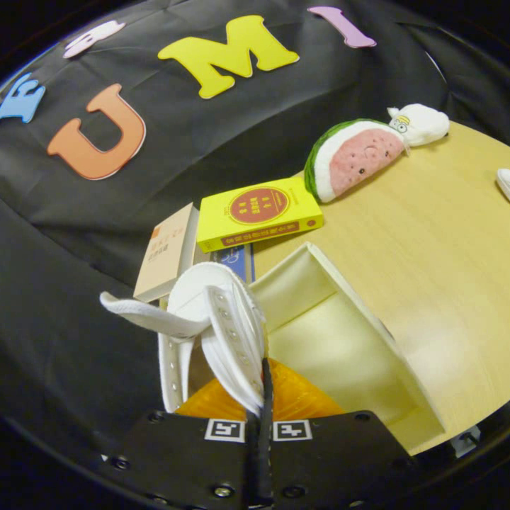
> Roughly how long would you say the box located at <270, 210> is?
266 mm.
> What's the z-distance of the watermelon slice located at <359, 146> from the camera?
407 mm.
